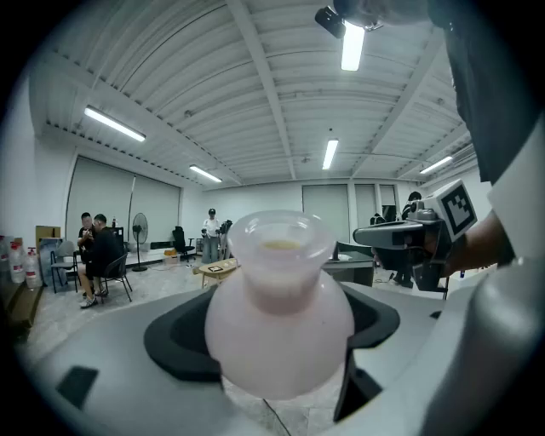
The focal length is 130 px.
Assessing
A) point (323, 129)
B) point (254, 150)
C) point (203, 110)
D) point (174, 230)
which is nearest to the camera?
point (203, 110)

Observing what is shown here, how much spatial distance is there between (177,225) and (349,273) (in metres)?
4.923

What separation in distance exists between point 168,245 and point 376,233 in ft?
16.275

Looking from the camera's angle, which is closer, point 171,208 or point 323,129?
point 323,129

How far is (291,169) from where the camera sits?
10.709 feet

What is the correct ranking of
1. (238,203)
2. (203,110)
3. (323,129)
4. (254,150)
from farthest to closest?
(238,203) > (254,150) > (323,129) > (203,110)

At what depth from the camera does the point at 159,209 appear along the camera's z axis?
10.464ft

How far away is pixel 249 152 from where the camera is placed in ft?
9.285

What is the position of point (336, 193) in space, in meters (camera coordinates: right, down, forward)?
(2.012, -0.824, 3.892)

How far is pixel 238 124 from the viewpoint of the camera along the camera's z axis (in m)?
1.903

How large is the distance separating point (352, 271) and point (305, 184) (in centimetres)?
326.8

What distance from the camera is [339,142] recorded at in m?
2.313

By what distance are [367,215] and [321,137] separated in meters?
2.912

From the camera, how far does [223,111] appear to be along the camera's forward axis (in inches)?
62.27

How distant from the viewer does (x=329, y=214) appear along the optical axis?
12.903 ft

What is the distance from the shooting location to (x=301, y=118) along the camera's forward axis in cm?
177.7

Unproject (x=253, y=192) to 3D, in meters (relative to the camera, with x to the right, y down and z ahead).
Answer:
(-0.741, -0.922, 4.425)

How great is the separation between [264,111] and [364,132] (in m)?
1.851

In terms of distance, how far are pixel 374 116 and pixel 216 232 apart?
407.6 cm

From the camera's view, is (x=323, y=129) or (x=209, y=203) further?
(x=209, y=203)

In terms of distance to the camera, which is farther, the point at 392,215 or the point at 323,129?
the point at 392,215

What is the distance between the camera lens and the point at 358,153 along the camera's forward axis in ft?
8.216

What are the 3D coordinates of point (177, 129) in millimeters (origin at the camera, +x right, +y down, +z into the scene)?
(-1783, -1647, 1754)
